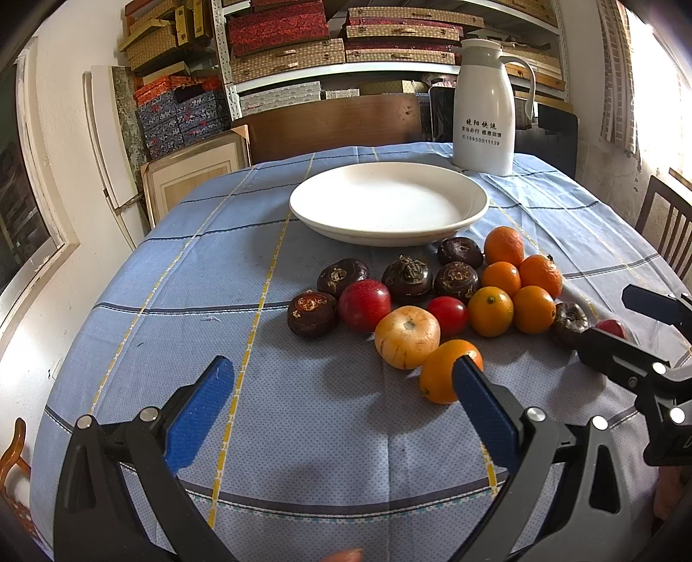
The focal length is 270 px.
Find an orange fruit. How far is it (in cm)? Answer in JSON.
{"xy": [441, 372], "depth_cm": 13.3}
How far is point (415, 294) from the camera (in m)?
0.204
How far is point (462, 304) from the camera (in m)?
0.177
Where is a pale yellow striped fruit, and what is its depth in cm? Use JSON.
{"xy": [407, 337], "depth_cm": 15.3}
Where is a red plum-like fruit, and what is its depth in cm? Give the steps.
Position in the image: (364, 305)
Endpoints: (346, 325), (381, 283)
Apparent size = sqrt((381 - 346)**2 + (325 - 283)**2) = 55 px
Actual size ~ 3.9 cm
Distance from the camera = focal length * actual size / apparent size = 270 * 3.9 / 55 = 19.1 cm
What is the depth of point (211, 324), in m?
0.222
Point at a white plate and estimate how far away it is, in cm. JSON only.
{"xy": [389, 203], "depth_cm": 35.0}
